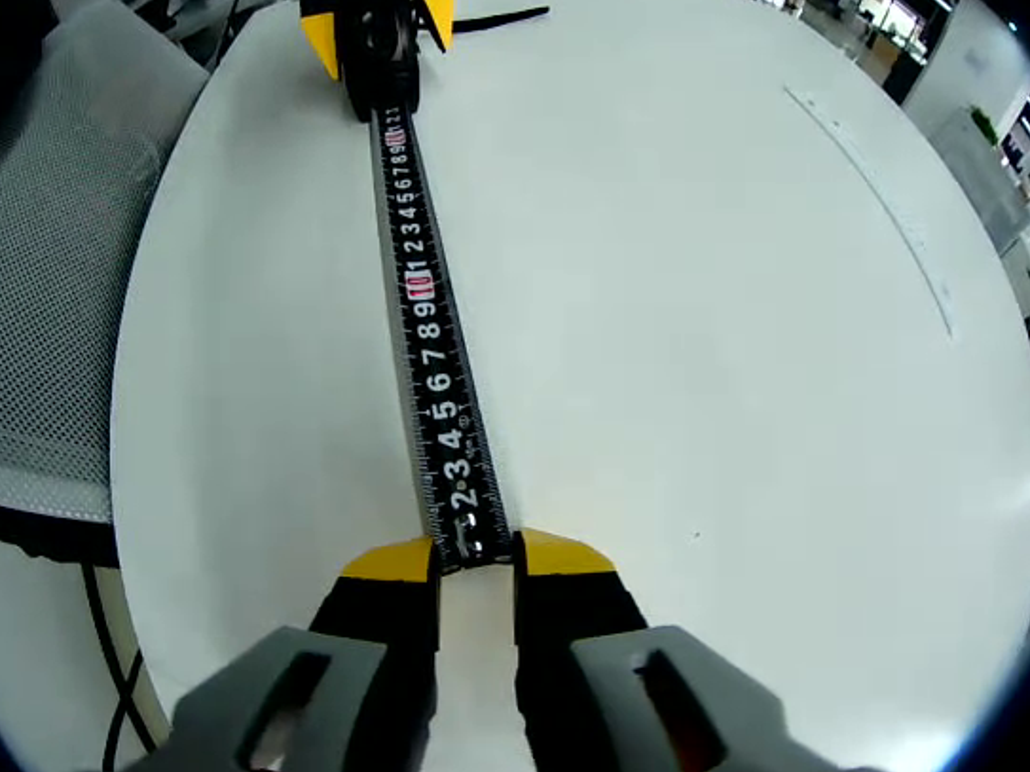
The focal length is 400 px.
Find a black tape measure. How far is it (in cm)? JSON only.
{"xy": [454, 465], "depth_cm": 12.4}
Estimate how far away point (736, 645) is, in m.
0.10
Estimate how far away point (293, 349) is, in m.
0.16
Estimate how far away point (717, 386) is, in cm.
14.6
